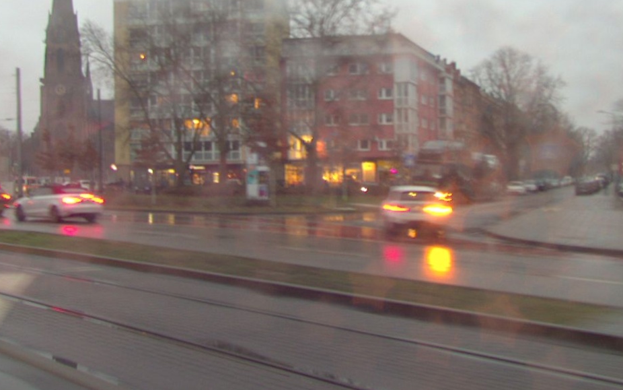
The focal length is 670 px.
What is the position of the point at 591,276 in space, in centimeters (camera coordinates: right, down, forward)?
(461, 130, 1156)

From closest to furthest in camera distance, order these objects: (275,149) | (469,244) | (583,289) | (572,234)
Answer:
(583,289), (469,244), (572,234), (275,149)

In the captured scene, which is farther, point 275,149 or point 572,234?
point 275,149

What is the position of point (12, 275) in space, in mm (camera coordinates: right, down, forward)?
(-4835, 1254, 10545)

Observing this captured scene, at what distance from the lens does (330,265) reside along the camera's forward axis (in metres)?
12.2

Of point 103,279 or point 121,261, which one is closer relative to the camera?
point 103,279

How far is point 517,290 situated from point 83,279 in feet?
20.5

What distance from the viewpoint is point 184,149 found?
64475 mm

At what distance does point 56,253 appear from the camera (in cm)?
1269

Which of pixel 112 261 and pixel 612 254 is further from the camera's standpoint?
pixel 612 254

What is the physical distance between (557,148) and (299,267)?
25136mm

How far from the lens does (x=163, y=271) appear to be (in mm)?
10437

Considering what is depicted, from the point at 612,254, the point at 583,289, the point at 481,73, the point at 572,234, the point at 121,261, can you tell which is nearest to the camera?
the point at 583,289

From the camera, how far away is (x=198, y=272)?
33.0 ft

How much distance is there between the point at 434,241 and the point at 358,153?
26.2m

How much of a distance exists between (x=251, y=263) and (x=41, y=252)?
4622mm

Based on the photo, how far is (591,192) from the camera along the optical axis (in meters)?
73.1

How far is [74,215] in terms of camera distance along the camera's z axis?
24.2 m

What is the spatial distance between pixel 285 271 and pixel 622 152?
73896 mm

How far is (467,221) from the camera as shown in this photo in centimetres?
1923

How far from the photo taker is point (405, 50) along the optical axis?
76.9m

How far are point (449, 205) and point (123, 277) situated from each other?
11.4 m

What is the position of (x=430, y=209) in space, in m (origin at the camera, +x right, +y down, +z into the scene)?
(3.31, 0.39, 19.20)
